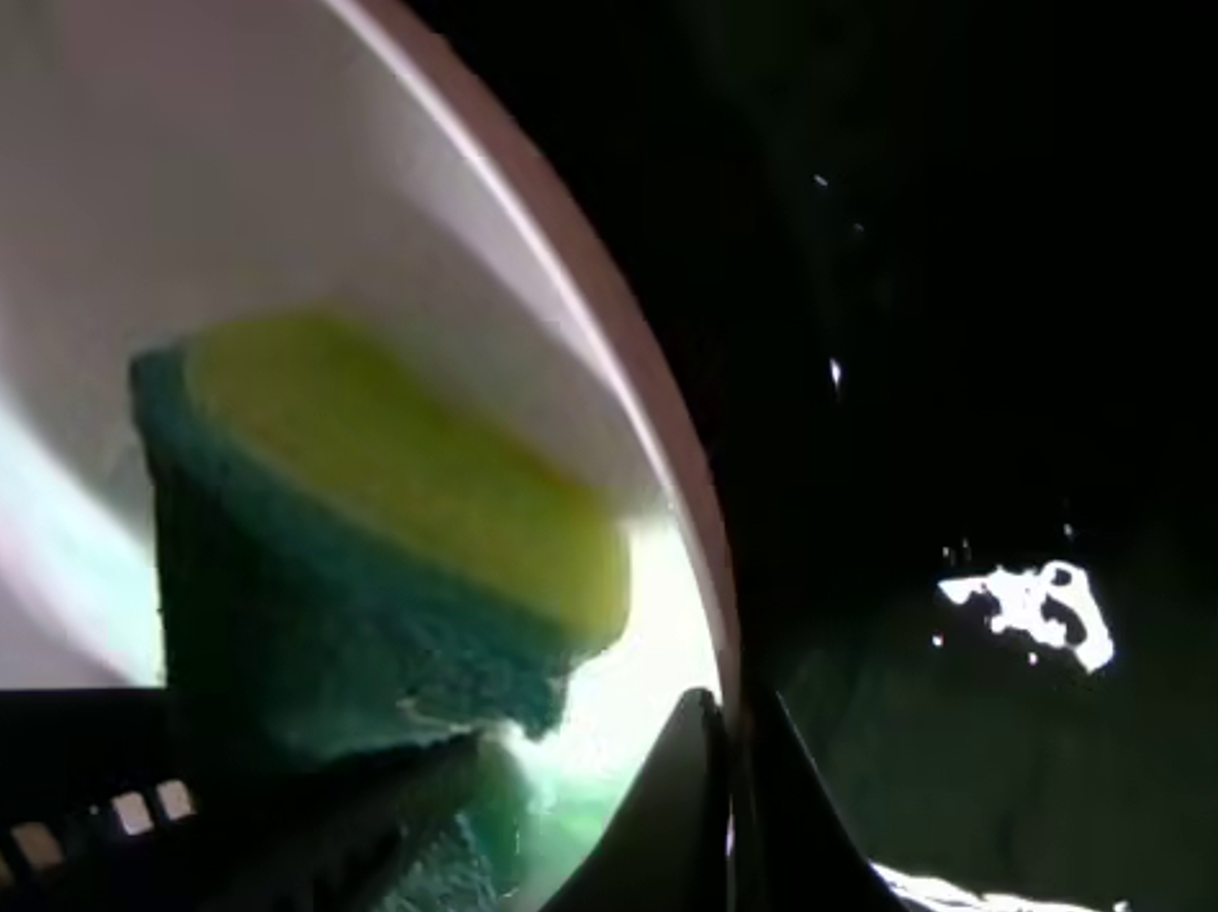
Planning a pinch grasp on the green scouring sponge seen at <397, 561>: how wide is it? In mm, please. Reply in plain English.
I'd say 52mm.

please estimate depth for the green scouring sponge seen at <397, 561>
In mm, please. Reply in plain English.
91mm from the camera.

